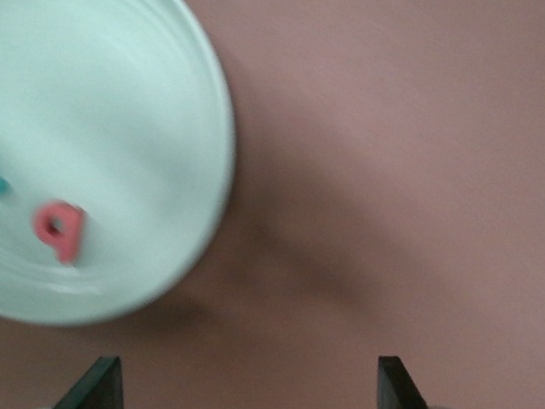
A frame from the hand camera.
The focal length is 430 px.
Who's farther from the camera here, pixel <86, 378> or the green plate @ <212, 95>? The green plate @ <212, 95>
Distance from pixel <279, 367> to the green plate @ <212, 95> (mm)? Approx. 158 mm
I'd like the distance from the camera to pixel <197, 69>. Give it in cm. Approx. 21.1 cm
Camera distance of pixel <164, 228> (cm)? Approx. 23.2 cm
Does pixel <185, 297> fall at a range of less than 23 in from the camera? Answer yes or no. Yes
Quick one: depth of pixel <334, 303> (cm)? Approx. 24.4 cm
